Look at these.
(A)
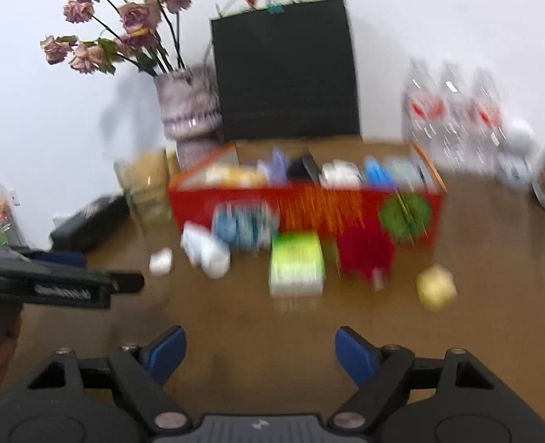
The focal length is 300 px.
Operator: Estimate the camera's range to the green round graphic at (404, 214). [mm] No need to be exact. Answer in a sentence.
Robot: The green round graphic at (404, 214) sits about 296 millimetres away.
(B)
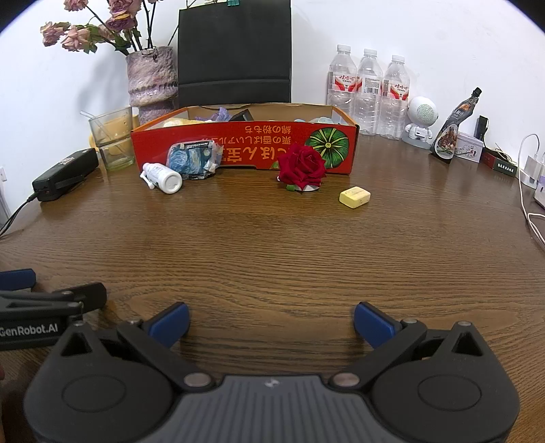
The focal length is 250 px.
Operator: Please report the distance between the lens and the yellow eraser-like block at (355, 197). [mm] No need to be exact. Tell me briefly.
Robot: Somewhere near 256 millimetres.
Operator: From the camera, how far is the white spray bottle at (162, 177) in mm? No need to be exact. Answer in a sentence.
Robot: It's 271 millimetres away.
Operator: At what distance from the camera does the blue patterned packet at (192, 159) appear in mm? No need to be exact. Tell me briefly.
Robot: Depth: 303 millimetres.
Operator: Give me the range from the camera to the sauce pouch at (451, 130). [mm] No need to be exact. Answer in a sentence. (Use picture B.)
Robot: I'd estimate 409 millimetres.
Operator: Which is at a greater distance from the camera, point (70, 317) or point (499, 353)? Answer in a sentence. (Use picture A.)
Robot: Point (70, 317) is further.
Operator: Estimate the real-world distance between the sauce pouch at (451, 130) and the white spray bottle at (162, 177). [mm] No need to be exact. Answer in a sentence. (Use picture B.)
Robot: I'd say 559 millimetres.
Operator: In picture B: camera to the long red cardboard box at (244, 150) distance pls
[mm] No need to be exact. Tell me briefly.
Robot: About 318 millimetres.
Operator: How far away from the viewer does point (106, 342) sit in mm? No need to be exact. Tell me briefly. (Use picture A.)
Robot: 231 millimetres.
